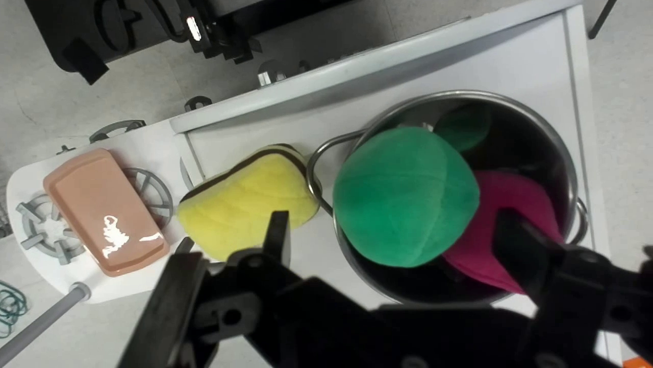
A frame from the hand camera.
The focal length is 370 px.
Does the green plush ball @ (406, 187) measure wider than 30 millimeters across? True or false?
true
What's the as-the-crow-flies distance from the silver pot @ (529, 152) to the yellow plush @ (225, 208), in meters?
0.164 meters
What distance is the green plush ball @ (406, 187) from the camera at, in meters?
0.148 meters
